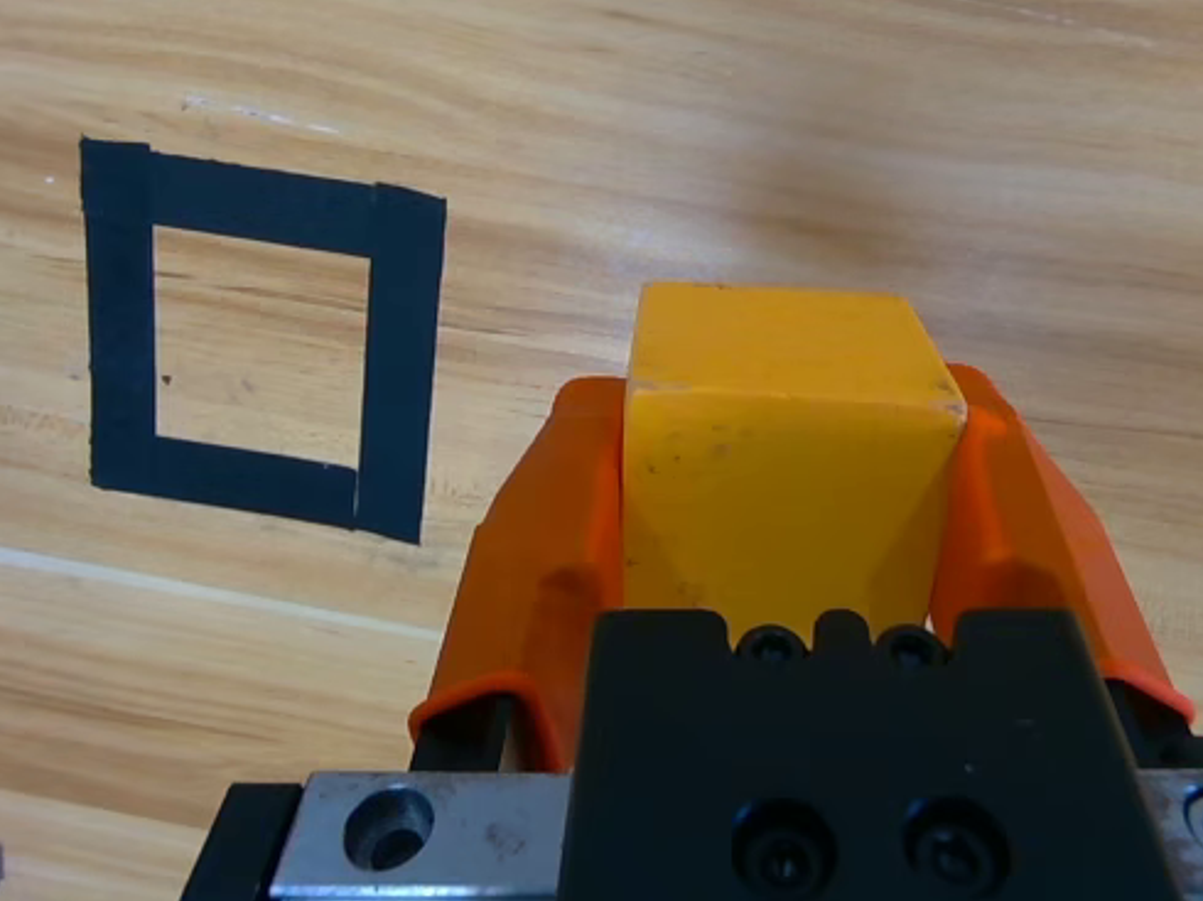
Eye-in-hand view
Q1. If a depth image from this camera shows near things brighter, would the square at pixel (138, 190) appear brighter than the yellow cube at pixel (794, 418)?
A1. no

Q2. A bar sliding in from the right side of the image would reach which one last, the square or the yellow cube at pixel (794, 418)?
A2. the square

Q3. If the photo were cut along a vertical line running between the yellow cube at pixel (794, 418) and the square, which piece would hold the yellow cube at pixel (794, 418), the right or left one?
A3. right

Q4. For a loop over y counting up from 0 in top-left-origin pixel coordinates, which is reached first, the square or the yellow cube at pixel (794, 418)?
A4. the square

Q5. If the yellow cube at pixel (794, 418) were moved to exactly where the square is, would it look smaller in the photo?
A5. yes

